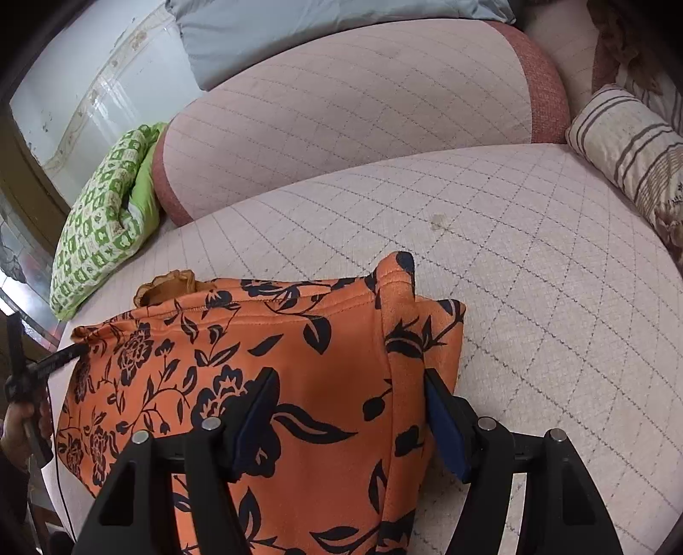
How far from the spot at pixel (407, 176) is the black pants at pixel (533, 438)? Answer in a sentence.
I don't see any black pants in this image.
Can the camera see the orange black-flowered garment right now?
Yes.
